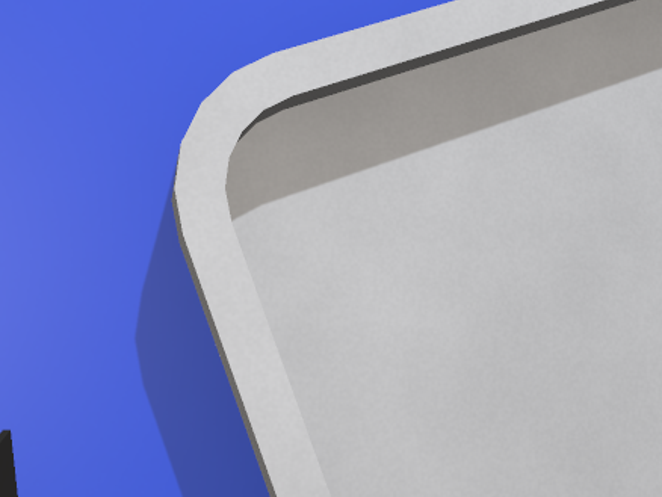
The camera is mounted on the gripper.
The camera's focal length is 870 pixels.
Q: Checking: how far is the tray at pixel (572, 263) from my camera right now? Answer in centimetres. Just the number.
A: 15.2
Q: What's the length of the vector from the spot at pixel (20, 262) to the tray at pixel (572, 263)? Answer in centimetres. Just the number.
A: 9.2
Q: Find the depth of the spot at pixel (436, 416). Answer in centimetres. Just the number.
A: 14.4
Q: From the camera, how far is the spot at pixel (188, 117)? Answer in centimetres. Just the number.
A: 14.3
